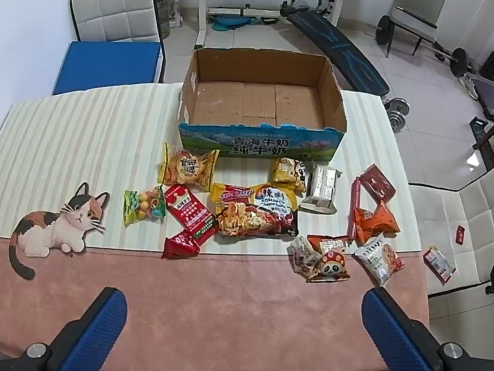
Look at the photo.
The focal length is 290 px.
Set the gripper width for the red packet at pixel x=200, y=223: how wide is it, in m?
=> 0.059 m
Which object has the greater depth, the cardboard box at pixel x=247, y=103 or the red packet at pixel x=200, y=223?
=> the cardboard box
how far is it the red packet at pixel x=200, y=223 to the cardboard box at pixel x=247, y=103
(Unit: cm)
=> 34.2 cm
